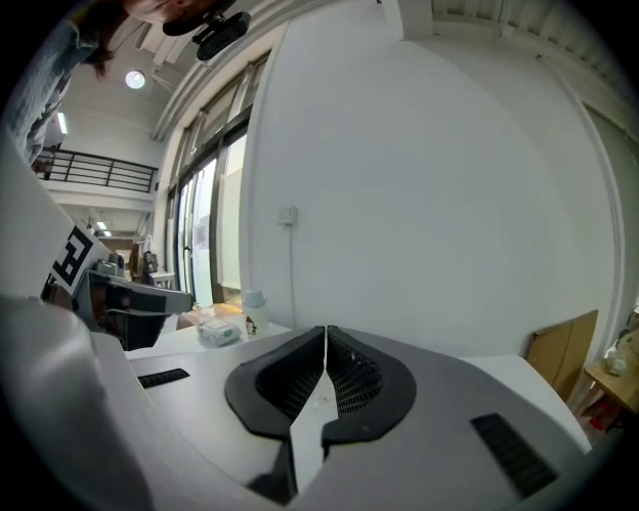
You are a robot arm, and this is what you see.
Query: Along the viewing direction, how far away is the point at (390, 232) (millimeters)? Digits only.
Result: 517
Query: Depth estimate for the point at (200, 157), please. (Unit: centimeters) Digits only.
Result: 181.2
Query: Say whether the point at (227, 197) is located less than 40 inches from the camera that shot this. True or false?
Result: false
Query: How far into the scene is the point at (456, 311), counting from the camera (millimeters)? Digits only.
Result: 409
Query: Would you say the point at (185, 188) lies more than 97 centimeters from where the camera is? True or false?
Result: true
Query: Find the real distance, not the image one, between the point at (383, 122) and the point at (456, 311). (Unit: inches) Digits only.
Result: 31.1
